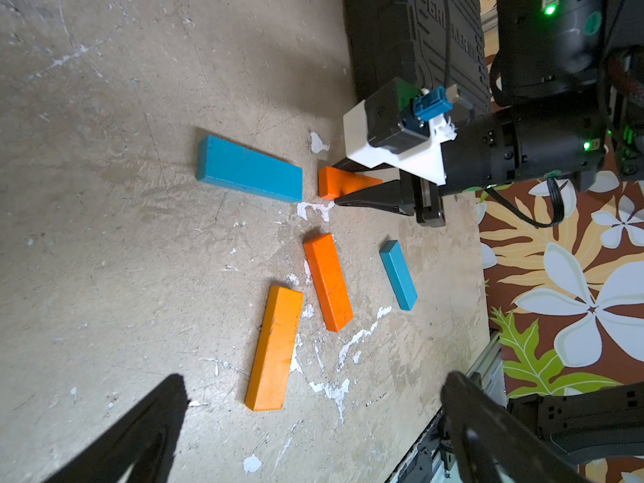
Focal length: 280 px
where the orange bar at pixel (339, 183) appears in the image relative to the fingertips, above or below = above
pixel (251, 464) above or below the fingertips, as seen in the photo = below
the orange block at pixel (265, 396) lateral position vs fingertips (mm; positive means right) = -41
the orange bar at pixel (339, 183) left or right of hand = right
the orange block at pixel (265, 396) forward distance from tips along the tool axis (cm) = 7.3
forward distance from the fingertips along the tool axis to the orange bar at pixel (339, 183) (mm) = 214
